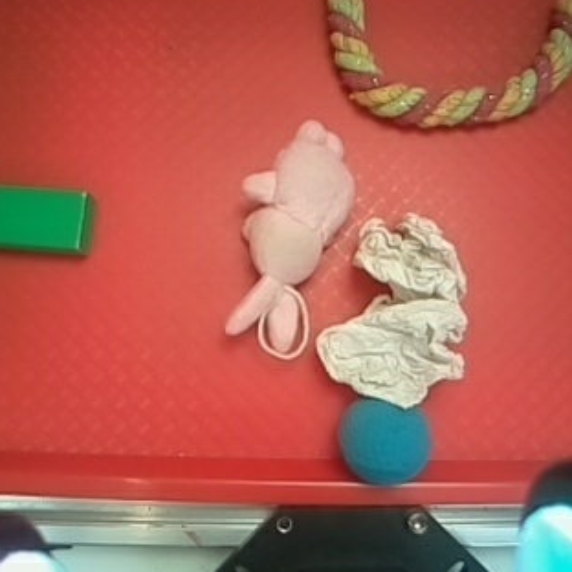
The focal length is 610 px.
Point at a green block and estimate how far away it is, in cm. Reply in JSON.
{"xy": [28, 219], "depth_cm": 28.4}
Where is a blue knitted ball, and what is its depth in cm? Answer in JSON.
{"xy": [384, 442], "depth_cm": 26.3}
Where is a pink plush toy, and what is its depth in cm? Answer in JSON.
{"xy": [288, 237], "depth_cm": 26.5}
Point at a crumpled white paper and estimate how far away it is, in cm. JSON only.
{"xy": [400, 318], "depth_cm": 26.3}
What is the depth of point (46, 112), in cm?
30.0
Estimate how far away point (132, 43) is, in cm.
30.3
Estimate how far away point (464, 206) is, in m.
0.295
